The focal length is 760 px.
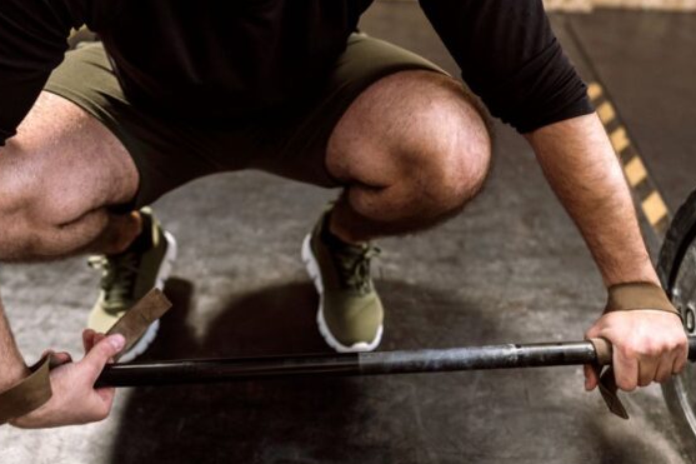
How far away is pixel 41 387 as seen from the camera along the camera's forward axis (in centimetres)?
82

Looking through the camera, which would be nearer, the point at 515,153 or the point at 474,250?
the point at 474,250

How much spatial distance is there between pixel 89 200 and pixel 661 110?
6.20 ft

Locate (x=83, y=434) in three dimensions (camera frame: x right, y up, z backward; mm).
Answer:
(-402, -307, -1129)

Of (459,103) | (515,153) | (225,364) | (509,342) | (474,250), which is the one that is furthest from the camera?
(515,153)

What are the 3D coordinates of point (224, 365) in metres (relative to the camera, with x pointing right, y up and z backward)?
(-0.15, -0.16, -0.91)

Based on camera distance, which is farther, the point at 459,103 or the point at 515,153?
the point at 515,153

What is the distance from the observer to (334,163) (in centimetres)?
118

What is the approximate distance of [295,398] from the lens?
4.00 feet

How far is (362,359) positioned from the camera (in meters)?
0.93

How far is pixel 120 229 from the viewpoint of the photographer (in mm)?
1293

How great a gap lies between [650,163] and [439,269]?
82 cm

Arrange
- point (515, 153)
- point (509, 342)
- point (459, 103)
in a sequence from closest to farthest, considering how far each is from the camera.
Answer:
point (459, 103) < point (509, 342) < point (515, 153)

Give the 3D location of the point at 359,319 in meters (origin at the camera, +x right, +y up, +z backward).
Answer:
(0.02, -0.15, -1.33)

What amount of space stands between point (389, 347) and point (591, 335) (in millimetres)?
471

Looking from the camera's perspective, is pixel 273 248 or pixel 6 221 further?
pixel 273 248

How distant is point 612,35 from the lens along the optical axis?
3061 millimetres

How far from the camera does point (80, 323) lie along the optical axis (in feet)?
4.49

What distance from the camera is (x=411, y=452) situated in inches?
44.2

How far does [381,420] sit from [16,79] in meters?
0.72

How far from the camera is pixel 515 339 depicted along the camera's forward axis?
1.36m

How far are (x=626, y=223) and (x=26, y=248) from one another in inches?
32.5

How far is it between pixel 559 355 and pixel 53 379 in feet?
1.94
